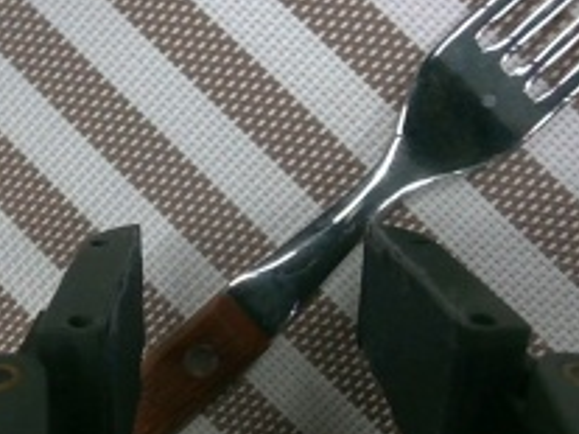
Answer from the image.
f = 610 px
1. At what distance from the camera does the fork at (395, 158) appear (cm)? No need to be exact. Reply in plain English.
In camera coordinates, the fork at (395, 158) has a depth of 12 cm.
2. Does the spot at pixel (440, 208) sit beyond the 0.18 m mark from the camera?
No.
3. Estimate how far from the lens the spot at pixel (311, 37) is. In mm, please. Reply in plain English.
Looking through the camera, the spot at pixel (311, 37) is about 118 mm away.
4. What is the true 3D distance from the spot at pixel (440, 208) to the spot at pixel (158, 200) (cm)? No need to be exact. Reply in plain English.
Measured in 3D, the distance from the spot at pixel (440, 208) to the spot at pixel (158, 200) is 5 cm.
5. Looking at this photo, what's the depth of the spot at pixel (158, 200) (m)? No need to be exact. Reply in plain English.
From where the picture was taken, the spot at pixel (158, 200) is about 0.12 m away.
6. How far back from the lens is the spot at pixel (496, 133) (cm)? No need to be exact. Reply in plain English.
From the viewpoint of this photo, the spot at pixel (496, 133) is 12 cm away.
